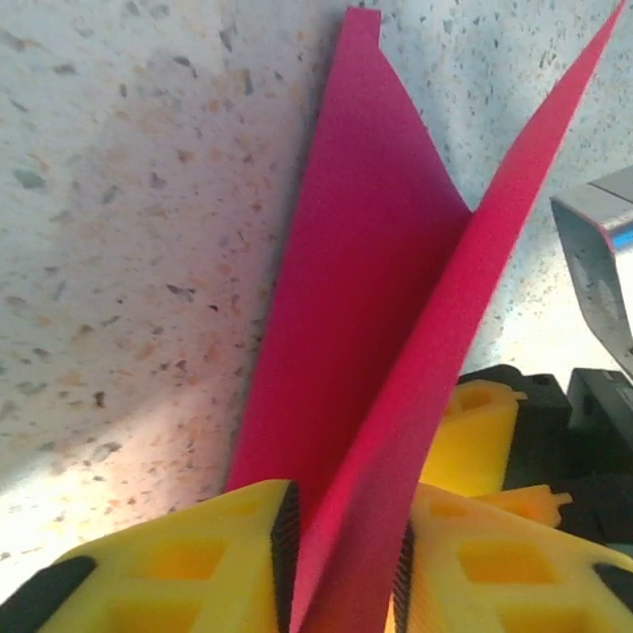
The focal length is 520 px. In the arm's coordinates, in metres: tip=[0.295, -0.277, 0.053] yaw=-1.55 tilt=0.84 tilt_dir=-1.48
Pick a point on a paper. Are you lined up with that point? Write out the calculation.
Paper: at (391, 273)
Where the gripper would land if lowered vertically: (207, 412)
Gap right in the image: about 0.058 m
Gap up in the image: about 0.021 m
Image right, in the arm's axes = (cos(yaw), sin(yaw)) = (cos(-1.55), sin(-1.55)) = (0.021, -1.000)
Image up, in the arm's axes = (-sin(yaw), cos(yaw)) = (1.000, 0.021)
Move = gap right * image right + gap up * image up = 0.058 * (0.021, -1.000) + 0.021 * (1.000, 0.021) = (0.022, -0.058) m
Goal = tip + move = (0.295, -0.277) + (0.022, -0.058) = (0.317, -0.335) m
Length of the move = sqrt(0.022^2 + (-0.058)^2) = 0.062 m
Lined up (within 0.02 m)? 0.062 >= 0.02, so no
